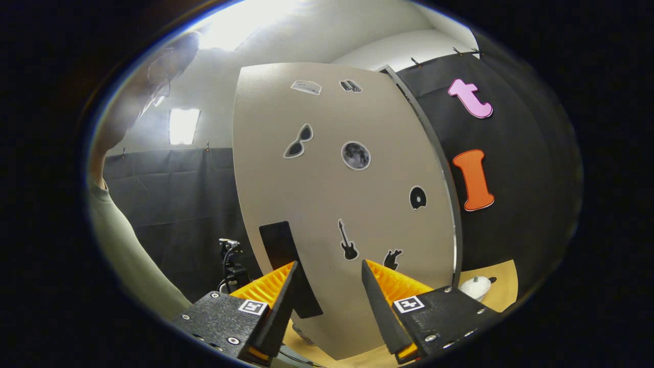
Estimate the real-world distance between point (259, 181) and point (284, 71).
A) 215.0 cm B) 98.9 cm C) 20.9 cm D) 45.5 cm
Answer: C)
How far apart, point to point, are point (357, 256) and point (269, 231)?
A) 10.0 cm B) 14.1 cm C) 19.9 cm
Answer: A)
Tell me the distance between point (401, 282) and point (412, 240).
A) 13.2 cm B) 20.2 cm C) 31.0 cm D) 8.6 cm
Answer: A)
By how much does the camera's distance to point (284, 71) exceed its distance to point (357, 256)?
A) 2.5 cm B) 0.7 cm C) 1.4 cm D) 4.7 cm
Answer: A)
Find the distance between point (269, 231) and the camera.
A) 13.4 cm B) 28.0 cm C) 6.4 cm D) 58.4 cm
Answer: A)
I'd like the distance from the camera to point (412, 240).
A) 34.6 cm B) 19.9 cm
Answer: B)
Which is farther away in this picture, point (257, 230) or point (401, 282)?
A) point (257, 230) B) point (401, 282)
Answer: A)
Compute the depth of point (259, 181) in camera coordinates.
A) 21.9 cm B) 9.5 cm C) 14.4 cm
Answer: C)
